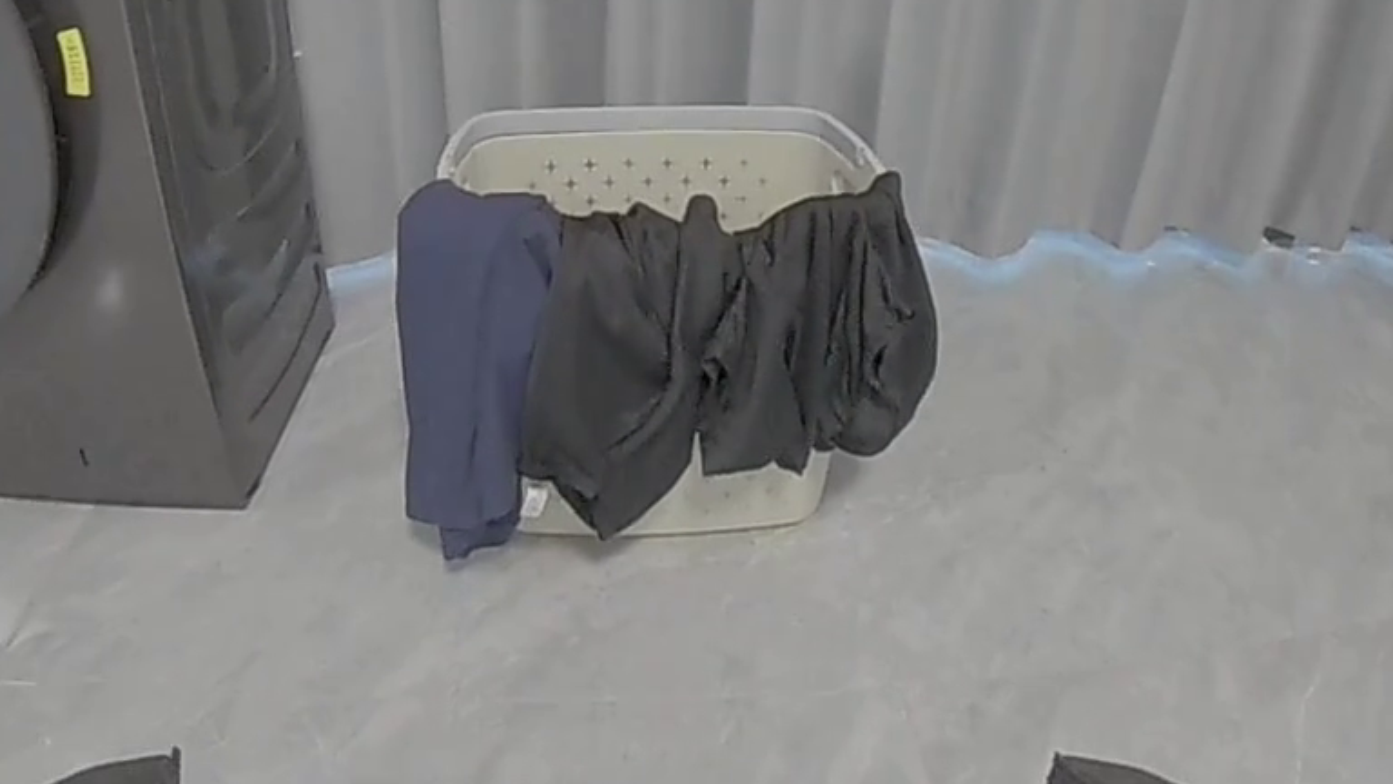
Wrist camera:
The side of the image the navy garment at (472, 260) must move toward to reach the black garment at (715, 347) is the right.
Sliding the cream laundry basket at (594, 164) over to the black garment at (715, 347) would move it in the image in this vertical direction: down.
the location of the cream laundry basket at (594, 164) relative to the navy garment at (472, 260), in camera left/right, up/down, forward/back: 3.7 inches to the right, 4.3 inches up and 10.1 inches forward
